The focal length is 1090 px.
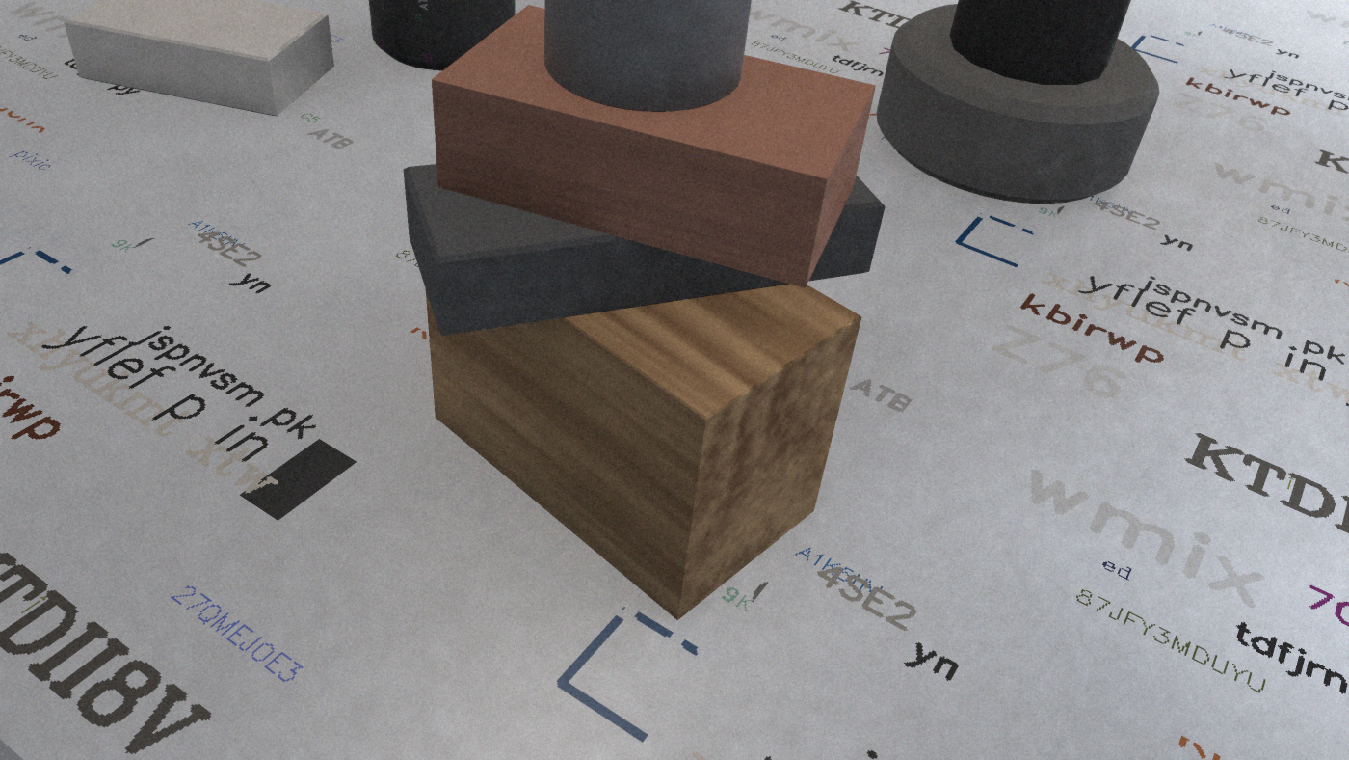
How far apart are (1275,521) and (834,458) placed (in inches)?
4.11

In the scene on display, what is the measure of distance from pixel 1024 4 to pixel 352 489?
247mm

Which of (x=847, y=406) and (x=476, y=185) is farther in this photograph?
(x=847, y=406)

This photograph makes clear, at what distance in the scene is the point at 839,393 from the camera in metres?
0.222

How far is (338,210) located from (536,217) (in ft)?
0.489

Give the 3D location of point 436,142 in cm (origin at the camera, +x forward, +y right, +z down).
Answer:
(19.4, -4.2, -4.2)

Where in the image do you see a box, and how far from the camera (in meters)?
[204, 49], 0.352 meters

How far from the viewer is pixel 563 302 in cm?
19.9

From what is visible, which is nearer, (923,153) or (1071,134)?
(1071,134)

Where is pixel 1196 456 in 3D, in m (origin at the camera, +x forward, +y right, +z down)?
(0.272, 0.130, 0.019)

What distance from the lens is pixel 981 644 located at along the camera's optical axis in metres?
0.223

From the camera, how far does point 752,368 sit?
0.641ft

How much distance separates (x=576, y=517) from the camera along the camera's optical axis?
231 millimetres

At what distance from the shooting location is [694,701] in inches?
8.14

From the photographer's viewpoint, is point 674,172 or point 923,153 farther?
point 923,153

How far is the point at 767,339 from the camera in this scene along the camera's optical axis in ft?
0.664

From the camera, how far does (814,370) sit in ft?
0.680

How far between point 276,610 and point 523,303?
80mm
